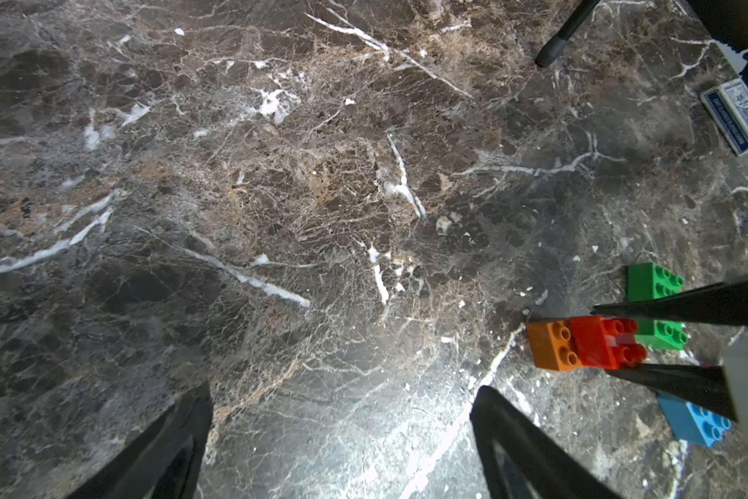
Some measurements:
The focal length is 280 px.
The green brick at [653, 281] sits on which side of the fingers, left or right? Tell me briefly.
Easy: right.
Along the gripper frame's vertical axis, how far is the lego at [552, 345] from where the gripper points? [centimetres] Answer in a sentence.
Go 6.9 cm down.
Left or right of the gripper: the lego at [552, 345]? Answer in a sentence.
The answer is right.
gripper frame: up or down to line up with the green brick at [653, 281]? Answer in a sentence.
Shift down.
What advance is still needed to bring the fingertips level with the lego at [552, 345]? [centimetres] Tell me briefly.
Approx. 8.8 cm.
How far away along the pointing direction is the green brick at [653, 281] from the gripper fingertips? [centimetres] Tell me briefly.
About 14.4 cm.
